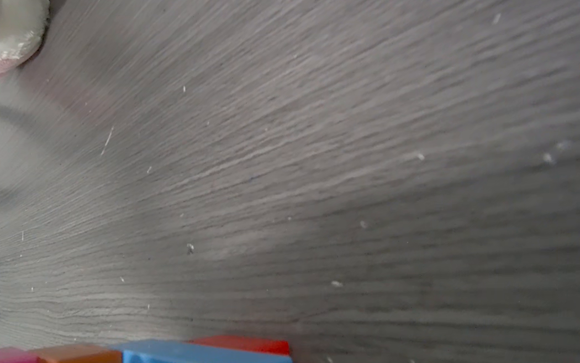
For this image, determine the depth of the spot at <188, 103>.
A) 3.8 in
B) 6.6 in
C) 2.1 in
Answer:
B
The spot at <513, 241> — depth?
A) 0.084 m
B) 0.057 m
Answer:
A
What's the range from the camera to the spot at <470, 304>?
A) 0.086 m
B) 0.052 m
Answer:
A
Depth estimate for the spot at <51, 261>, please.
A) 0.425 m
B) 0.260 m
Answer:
B
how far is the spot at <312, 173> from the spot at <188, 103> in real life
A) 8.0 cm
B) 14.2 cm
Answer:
A
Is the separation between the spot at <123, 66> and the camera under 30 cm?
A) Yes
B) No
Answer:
A
